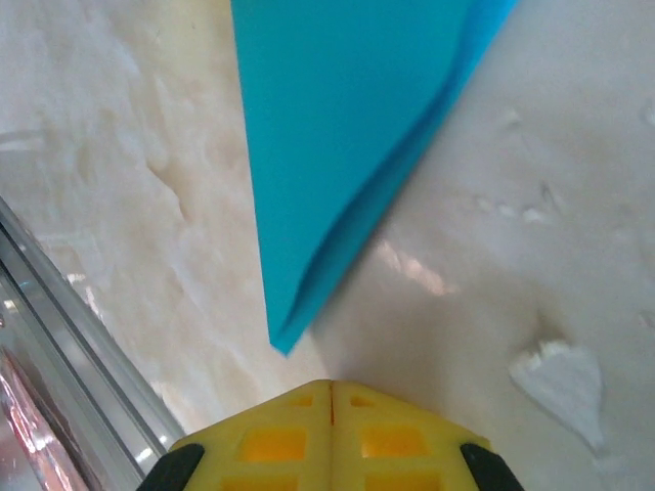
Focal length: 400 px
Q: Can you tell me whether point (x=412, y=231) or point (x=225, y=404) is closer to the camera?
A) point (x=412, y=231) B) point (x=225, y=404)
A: A) point (x=412, y=231)
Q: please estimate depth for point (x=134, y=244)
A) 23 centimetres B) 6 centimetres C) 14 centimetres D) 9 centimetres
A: C) 14 centimetres
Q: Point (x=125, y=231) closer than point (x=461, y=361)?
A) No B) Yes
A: A) No
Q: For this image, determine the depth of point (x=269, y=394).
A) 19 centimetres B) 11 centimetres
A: B) 11 centimetres
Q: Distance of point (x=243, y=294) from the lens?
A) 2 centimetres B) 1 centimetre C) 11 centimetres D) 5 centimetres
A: C) 11 centimetres
